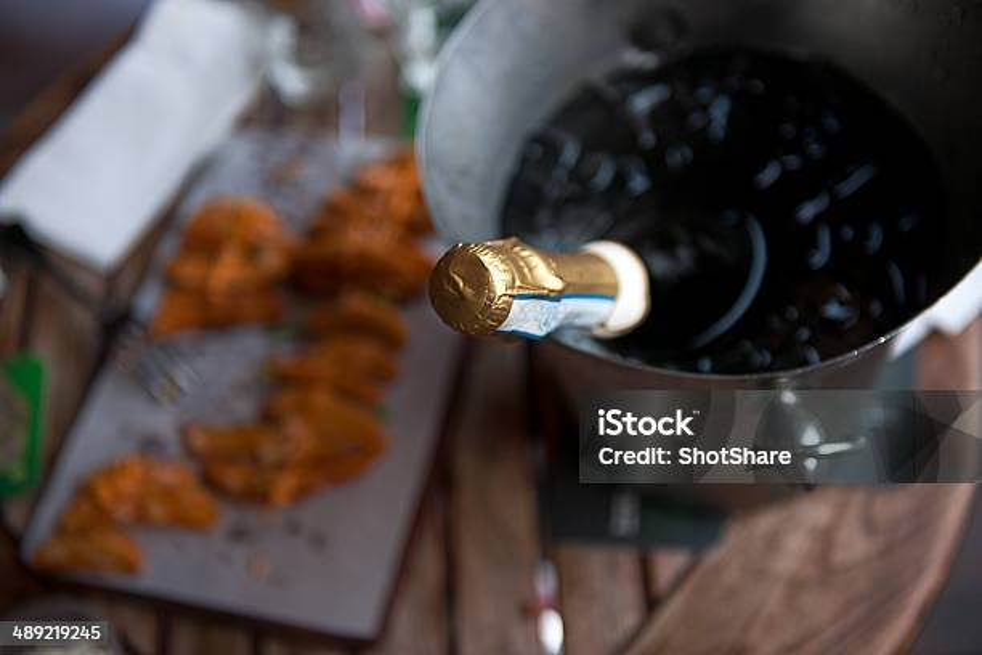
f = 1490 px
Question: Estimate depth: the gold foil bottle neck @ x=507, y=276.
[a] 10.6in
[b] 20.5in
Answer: [b]

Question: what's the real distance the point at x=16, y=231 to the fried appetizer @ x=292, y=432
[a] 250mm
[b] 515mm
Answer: [a]

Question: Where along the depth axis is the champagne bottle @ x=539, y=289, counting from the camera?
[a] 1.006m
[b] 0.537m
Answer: [b]

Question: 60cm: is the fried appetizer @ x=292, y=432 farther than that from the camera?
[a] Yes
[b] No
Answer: [a]

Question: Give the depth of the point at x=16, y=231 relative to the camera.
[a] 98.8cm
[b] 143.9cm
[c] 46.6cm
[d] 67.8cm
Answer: [a]

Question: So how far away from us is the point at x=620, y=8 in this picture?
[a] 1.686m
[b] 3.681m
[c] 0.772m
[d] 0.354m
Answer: [c]

